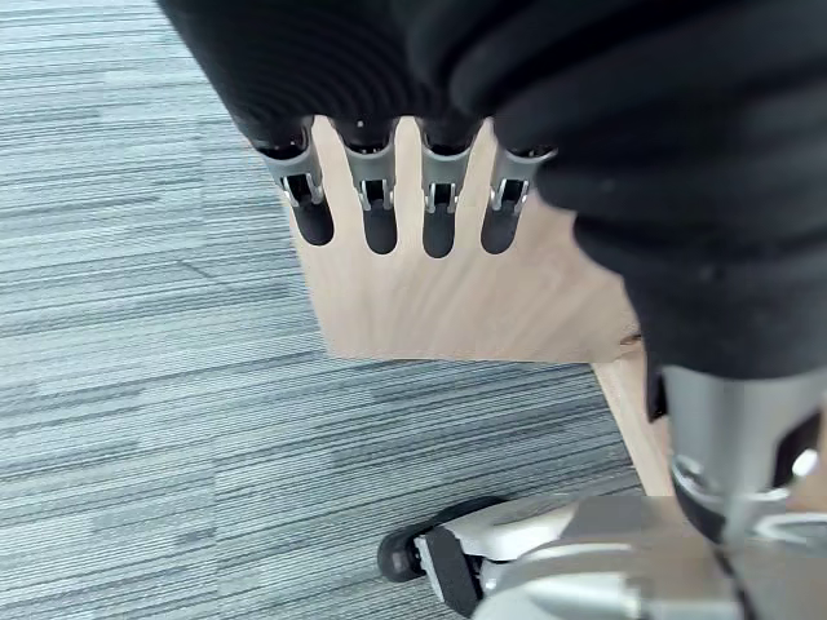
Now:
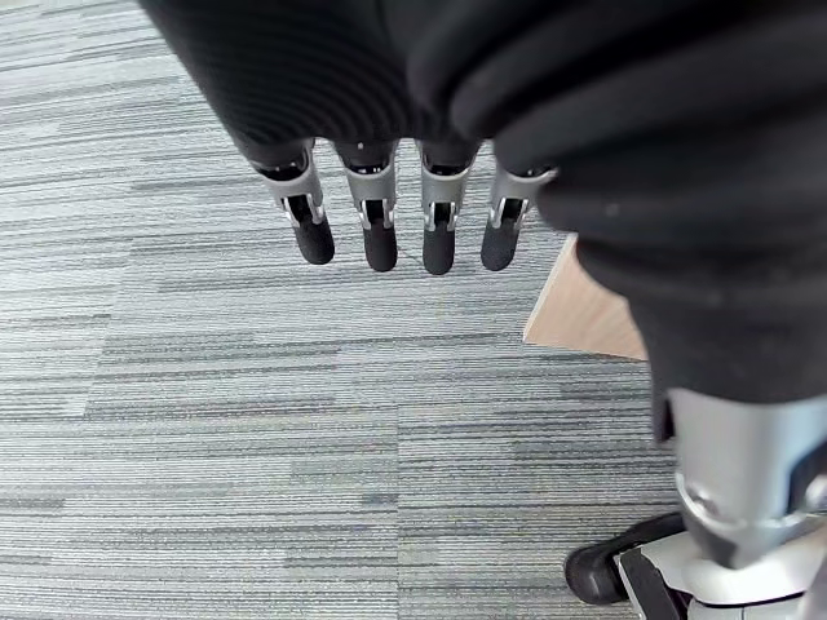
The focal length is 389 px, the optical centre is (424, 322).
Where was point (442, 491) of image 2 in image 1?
[263, 514]
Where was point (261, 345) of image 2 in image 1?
[47, 396]
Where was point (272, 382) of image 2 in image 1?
[62, 436]
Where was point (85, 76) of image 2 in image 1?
out of view
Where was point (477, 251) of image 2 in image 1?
[291, 272]
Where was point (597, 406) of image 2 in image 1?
[405, 405]
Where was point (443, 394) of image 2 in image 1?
[261, 418]
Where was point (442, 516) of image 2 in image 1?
[264, 538]
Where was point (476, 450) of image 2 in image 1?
[296, 466]
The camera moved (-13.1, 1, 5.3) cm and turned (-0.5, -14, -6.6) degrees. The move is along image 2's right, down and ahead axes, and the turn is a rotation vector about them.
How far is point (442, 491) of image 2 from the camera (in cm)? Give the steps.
In image 1: (263, 514)
Lens distortion: small
Without the rotation = (263, 514) rotated by (0.5, 14, 6.6) degrees = (347, 483)
Parallax in x = 347 − 442 = -95 px
Pixels from centre = 347 − 424 = -77 px
Depth = (focal length × move right − pixels from centre × move ahead) ÷ parallax = (389 × (-13.1) − (-77) × 5.3) ÷ (-95) = (-5095.9 − (-408.1)) ÷ (-95) = -4687.8 ÷ (-95) = 49.3 cm
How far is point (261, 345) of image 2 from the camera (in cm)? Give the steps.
In image 1: (47, 396)
Lens distortion: small
Without the rotation = (47, 396) rotated by (0.5, 14, 6.6) degrees = (194, 349)
Parallax in x = 194 − 261 = -67 px
Pixels from centre = 194 − 424 = -230 px
Depth = (focal length × move right − pixels from centre × move ahead) ÷ parallax = (389 × (-13.1) − (-230) × 5.3) ÷ (-67) = (-5095.9 − (-1219)) ÷ (-67) = -3876.9 ÷ (-67) = 57.9 cm
